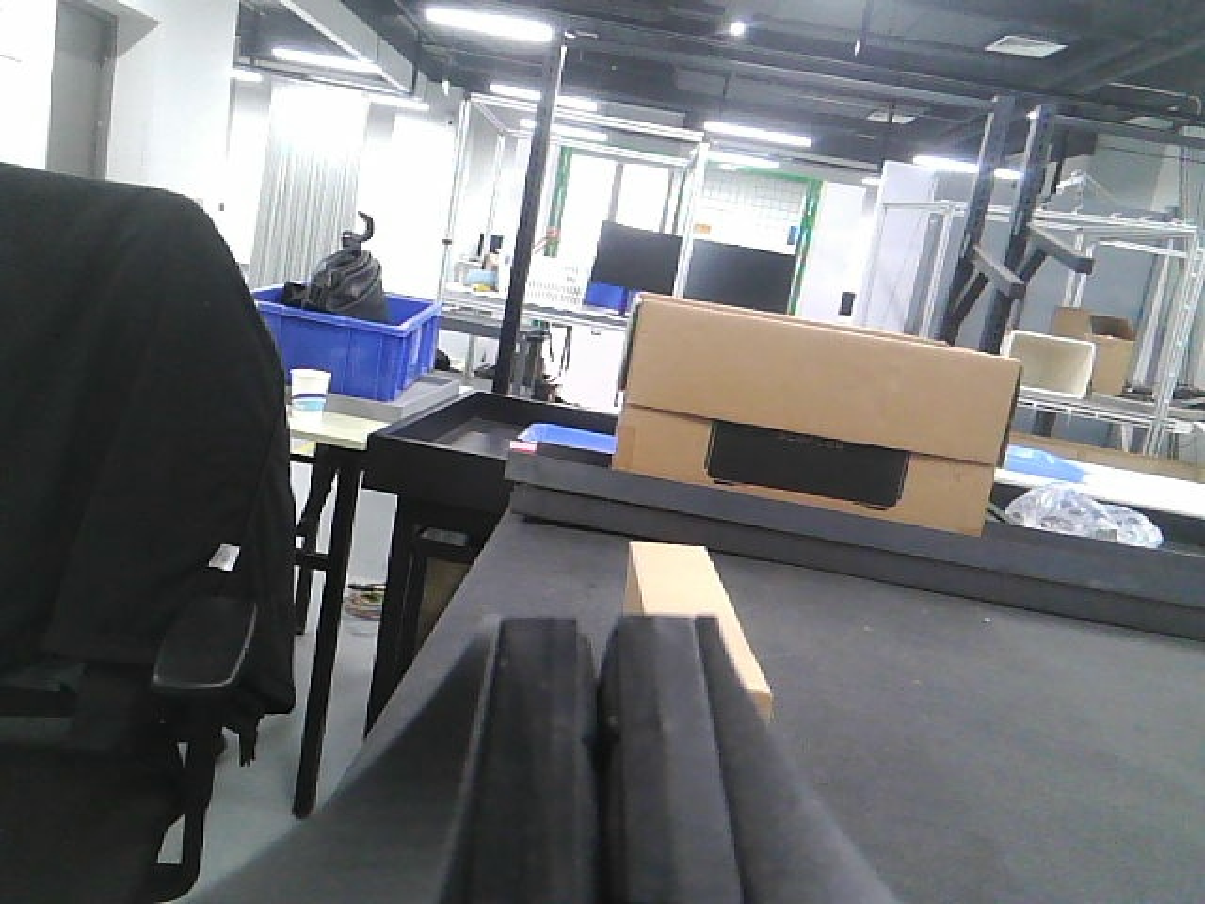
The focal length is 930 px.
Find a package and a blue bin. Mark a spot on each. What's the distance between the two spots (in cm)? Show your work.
Package: pixel (863, 422), depth ≈ 116.0 cm
Blue bin: pixel (373, 358), depth ≈ 183.9 cm
Offset in the image plane ≈ 77.7 cm
Depth offset = 183.9 − 116.0 = 67.9 cm
Total distance = √(offset in the image plane² + depth offset²) = √(77.7² + 67.9²) = 103.2 cm
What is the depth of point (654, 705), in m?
0.09
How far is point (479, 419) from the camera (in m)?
2.12
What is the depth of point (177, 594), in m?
1.11
